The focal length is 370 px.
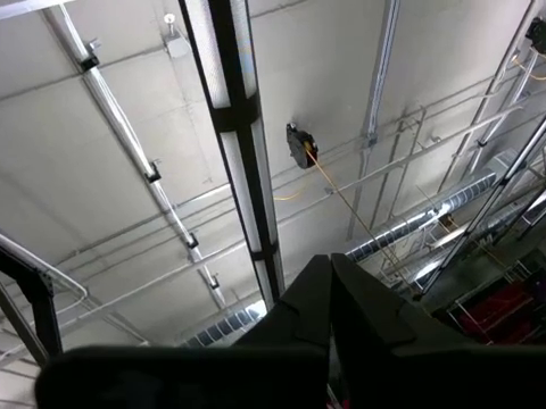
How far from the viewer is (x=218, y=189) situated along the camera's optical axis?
286.9 centimetres

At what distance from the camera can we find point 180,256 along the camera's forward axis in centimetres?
328.0

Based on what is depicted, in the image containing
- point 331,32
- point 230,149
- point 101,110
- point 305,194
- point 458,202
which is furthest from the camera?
point 458,202

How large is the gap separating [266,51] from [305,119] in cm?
69.1

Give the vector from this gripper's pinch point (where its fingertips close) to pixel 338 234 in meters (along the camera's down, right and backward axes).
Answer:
(0.335, 0.752, -4.163)

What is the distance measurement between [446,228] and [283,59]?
12.955 ft

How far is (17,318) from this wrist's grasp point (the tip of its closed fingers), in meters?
0.907

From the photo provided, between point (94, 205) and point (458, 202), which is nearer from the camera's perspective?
point (94, 205)

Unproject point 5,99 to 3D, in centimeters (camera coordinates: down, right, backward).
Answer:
(-48.7, -123.8, -175.2)

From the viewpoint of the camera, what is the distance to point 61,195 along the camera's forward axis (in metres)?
2.287

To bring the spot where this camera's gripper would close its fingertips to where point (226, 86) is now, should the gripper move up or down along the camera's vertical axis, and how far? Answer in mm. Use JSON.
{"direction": "up", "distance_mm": 428}

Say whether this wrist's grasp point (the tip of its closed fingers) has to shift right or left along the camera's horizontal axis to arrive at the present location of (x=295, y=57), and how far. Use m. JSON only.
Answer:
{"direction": "right", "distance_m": 0.126}

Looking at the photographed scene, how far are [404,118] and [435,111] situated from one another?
386 millimetres

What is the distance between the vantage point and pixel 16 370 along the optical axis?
3.089 meters

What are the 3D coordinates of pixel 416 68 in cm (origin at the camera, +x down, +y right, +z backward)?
(-109.8, 116.5, -291.2)

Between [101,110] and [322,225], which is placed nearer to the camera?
[101,110]

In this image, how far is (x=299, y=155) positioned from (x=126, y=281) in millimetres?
1815

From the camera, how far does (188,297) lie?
3.744 meters

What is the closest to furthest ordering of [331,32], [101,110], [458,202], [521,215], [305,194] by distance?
[101,110] → [331,32] → [305,194] → [458,202] → [521,215]

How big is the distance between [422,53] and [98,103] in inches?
92.41

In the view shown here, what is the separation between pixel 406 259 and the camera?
17.463 ft

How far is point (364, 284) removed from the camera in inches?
3.17

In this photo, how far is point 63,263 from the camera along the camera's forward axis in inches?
105.67

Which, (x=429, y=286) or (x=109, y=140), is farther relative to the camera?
(x=429, y=286)

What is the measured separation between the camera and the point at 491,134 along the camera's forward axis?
4235 mm

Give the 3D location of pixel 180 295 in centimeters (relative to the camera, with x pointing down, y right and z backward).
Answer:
(90.4, -90.9, -366.4)

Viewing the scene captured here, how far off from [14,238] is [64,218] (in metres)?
0.301
